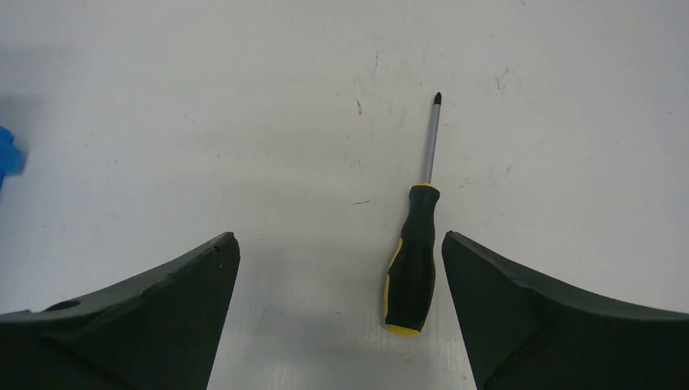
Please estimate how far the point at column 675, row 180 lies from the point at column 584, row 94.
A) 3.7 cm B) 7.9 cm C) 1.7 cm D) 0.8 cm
B)
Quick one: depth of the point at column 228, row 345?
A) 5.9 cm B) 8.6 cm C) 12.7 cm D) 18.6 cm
D)
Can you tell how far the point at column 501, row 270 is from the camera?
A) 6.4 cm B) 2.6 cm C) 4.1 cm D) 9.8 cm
D)
